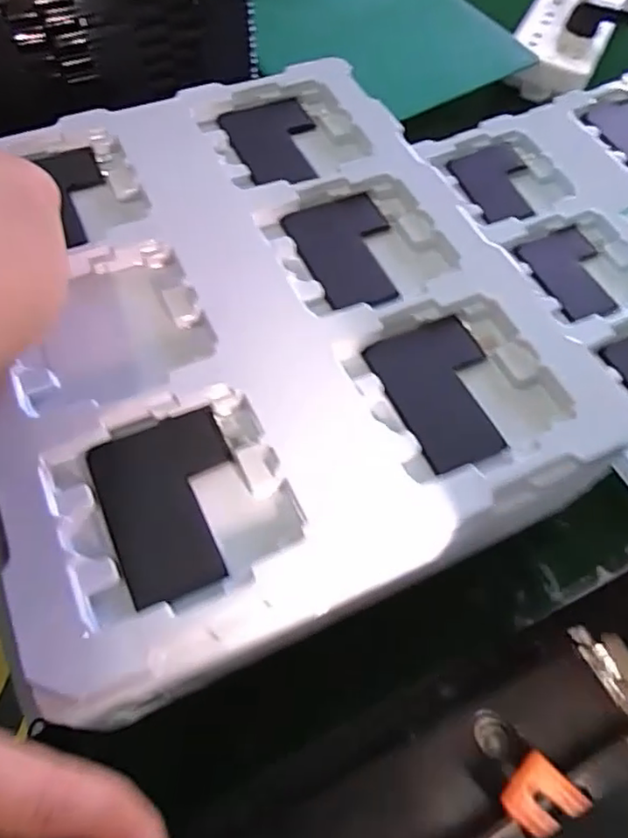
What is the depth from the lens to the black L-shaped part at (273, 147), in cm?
36.7
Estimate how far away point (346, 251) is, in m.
0.33
